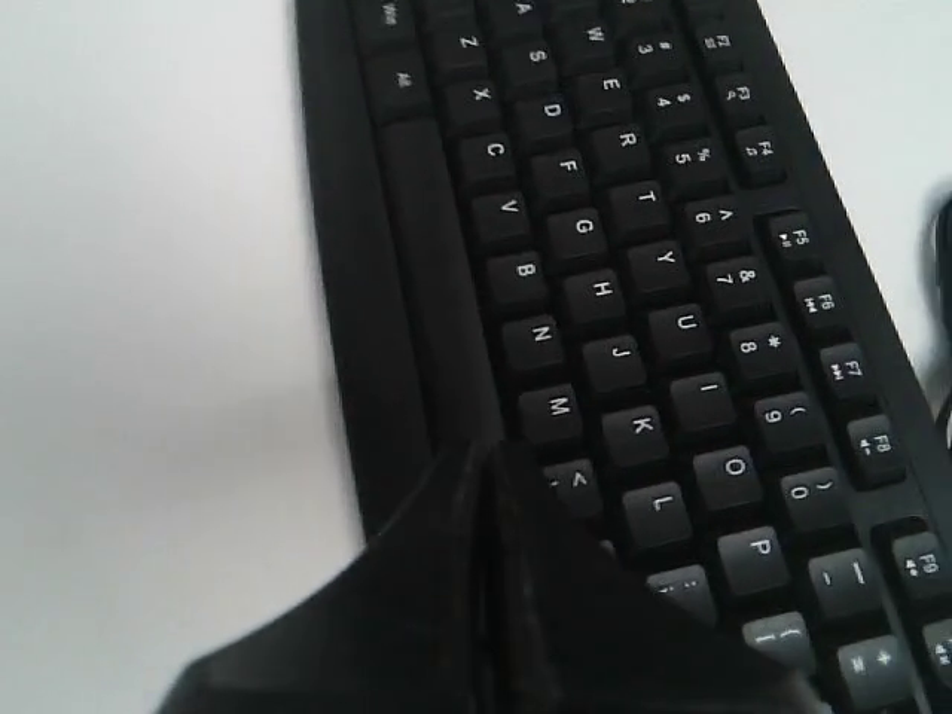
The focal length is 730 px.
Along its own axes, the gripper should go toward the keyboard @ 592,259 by 3.2 centimetres right and 2.1 centimetres up.
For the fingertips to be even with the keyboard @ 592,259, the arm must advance 9.2 centimetres.
